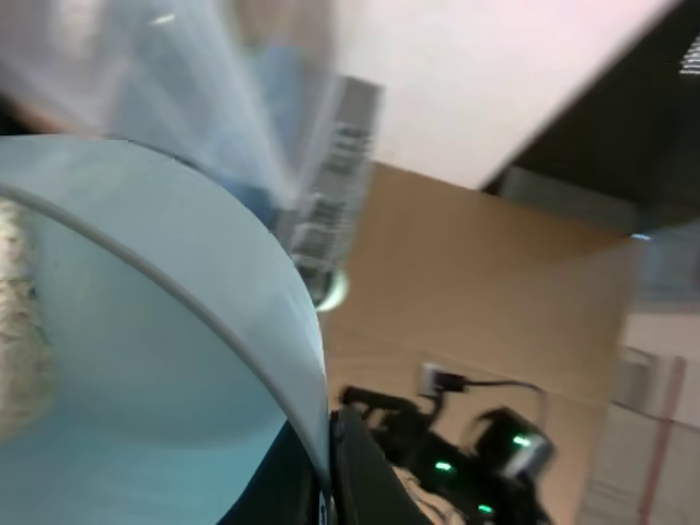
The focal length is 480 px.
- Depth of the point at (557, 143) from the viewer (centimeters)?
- 87.3cm or so.
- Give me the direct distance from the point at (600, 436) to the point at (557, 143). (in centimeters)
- roughly 68.1cm
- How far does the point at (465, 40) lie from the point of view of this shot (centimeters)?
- Close to 63.7cm.
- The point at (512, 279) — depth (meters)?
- Close to 1.150m.
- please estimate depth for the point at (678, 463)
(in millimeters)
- Approximately 2607mm.
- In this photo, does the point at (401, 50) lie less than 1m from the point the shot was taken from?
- yes
